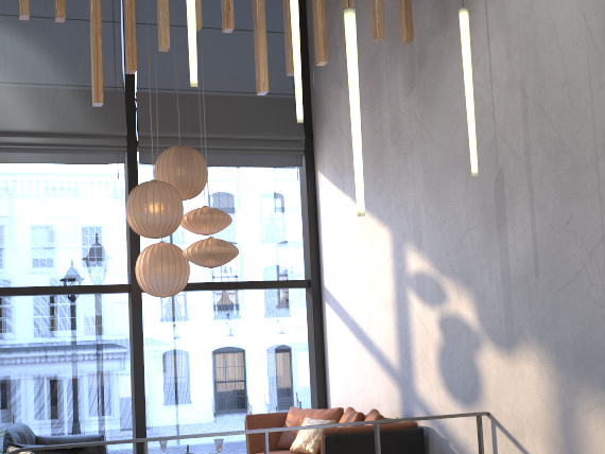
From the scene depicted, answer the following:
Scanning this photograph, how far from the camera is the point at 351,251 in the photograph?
8.74 meters

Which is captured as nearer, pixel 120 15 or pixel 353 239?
pixel 353 239

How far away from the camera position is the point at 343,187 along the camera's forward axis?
29.3 ft

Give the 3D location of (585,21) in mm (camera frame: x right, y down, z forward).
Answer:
(1617, -1173, 5438)

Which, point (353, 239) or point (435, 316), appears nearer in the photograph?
point (435, 316)

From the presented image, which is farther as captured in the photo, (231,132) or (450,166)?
(231,132)

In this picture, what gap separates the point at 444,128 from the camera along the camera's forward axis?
7.04 meters

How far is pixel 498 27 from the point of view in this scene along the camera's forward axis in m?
6.32

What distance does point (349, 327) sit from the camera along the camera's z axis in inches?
346

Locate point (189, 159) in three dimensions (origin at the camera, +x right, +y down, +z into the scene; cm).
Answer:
(-96, -57, 801)

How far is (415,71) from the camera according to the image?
24.6 ft

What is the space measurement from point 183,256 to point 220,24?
277cm

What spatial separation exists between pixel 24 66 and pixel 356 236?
138 inches

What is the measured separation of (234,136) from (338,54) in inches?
51.4

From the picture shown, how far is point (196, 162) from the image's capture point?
8040 mm

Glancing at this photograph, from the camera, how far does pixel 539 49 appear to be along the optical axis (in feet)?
19.2

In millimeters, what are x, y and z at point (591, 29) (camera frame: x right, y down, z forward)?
(1636, -1119, 5380)

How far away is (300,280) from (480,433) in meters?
3.45

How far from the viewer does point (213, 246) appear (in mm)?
7655

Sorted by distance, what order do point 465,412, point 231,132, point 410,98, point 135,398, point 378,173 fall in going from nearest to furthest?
point 465,412
point 410,98
point 378,173
point 135,398
point 231,132

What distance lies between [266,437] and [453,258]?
6.55 ft

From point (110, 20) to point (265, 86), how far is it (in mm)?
3210

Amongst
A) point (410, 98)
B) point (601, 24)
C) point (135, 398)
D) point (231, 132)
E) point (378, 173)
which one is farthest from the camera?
point (231, 132)
